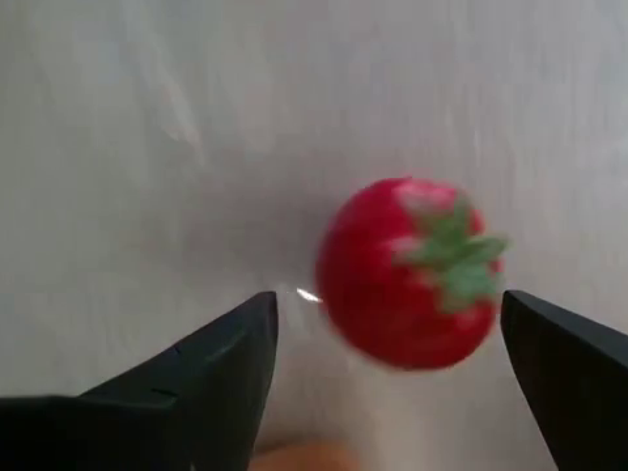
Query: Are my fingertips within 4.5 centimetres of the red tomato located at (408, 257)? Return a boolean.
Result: True
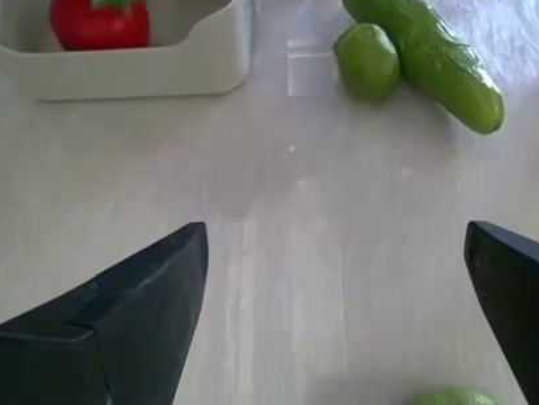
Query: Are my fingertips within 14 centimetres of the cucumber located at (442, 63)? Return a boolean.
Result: False
